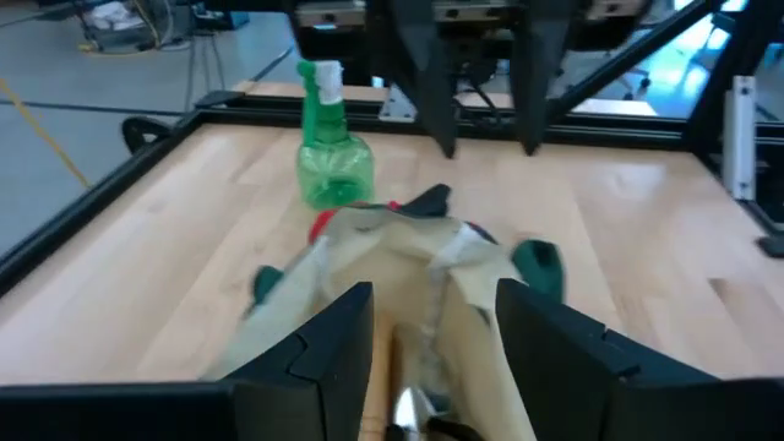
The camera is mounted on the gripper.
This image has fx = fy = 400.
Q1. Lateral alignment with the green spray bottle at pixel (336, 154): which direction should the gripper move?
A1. left

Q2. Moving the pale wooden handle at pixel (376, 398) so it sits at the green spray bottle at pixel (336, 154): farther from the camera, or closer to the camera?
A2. farther

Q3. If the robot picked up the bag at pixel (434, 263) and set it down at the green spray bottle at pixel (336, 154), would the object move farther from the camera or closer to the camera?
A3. farther

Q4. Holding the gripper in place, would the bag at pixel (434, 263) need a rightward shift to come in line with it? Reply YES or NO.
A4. NO

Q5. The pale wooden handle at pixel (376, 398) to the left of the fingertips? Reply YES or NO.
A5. YES

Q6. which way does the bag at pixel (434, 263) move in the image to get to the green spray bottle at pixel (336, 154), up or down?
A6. up

